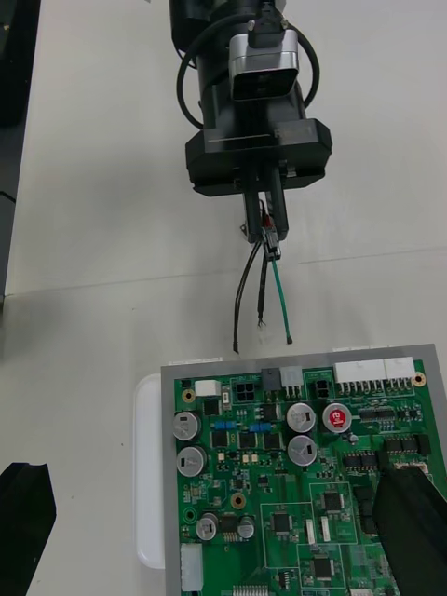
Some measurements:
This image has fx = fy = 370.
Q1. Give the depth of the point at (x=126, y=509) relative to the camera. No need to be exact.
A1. 0.38 m.

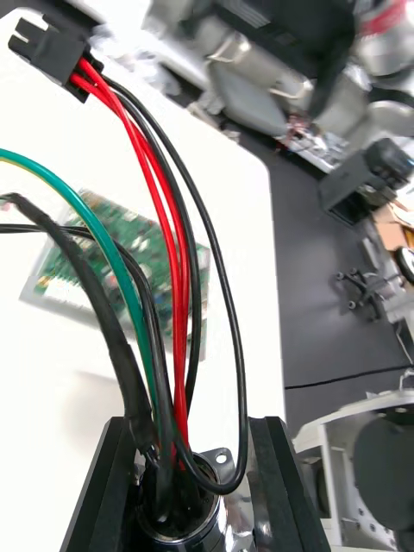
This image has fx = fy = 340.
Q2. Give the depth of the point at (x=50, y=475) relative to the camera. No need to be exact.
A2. 0.35 m.

